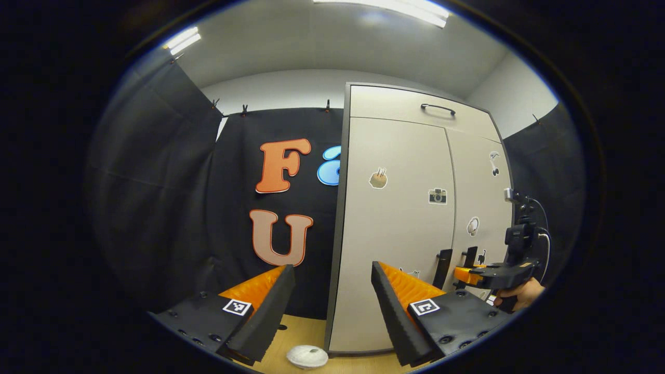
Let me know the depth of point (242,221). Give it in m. I'd say 0.740 m.
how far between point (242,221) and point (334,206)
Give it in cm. I'd say 47.0 cm.
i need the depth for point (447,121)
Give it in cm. Around 36.2 cm.
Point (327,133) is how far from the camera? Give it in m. Roughly 0.860 m from the viewpoint.
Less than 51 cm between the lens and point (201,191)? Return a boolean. false
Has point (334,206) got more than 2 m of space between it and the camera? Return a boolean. false
